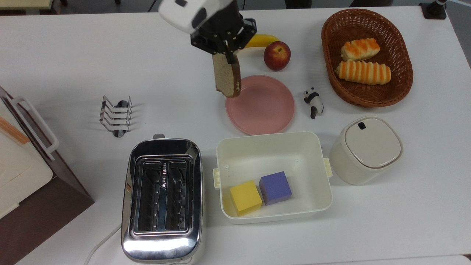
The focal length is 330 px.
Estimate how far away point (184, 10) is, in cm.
48.5
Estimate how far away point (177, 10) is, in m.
0.489
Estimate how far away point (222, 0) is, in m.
0.500
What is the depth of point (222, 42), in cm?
62.2
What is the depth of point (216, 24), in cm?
54.7
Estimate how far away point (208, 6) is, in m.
0.490
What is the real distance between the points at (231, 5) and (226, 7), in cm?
1.1
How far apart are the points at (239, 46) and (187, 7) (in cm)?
17.6
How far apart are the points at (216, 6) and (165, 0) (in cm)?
7.8
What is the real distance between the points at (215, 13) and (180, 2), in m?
0.062
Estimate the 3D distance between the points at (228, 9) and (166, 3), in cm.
9.9
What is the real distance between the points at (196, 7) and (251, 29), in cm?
15.1
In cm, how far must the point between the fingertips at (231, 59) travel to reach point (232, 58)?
2.3
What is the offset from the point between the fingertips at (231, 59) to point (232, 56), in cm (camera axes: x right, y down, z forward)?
0.3, 0.0, -2.6
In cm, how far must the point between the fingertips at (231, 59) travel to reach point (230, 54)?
3.3
